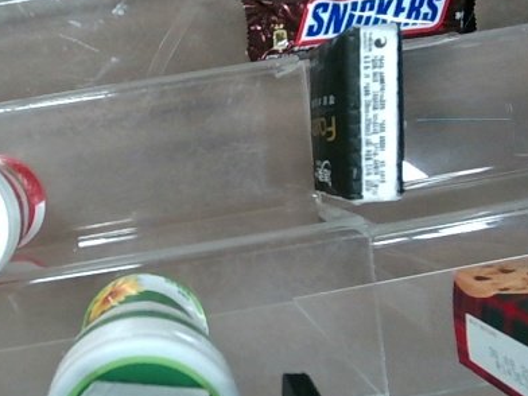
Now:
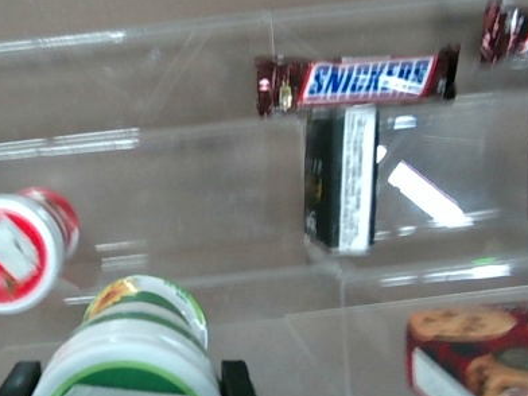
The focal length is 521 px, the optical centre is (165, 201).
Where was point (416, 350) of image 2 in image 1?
[468, 317]
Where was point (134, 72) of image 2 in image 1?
[105, 25]
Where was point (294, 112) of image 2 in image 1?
[293, 53]
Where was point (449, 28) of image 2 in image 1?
out of view
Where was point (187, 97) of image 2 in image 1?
[168, 51]
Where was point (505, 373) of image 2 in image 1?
out of view
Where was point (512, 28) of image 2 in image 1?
out of view
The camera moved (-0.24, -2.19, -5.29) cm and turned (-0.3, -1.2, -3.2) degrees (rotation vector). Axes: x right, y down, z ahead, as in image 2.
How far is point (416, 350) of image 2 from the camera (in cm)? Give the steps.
Match in image 1: (468, 317)
Lens distortion: small
Corrected for the turn = (468, 317) rotated by (0.3, 1.2, 3.2) degrees = (475, 333)
Shift in x = 475 - 416 = 59 px
Pixels from centre = 475 - 165 = 310 px
Depth = (focal length * move right - pixels from centre * move ahead) / shift = (521 * (-0.24) - 310 * (-5.29)) / 59 = (-125.04 - (-1639.9)) / 59 = 1514.86 / 59 = 25.7 cm
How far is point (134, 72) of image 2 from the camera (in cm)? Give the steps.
Match in image 1: (105, 25)
Lens distortion: small
Corrected for the turn = (105, 25) rotated by (0.3, 1.2, 3.2) degrees = (126, 20)
Shift in y = 20 - 72 = -52 px
Pixels from centre = 20 - 201 = -181 px
Depth = (focal length * move down - pixels from centre * move ahead) / shift = (521 * (-2.19) - (-181) * (-5.29)) / (-52) = (-1140.99 - 957.49) / (-52) = -2098.48 / (-52) = 40.4 cm
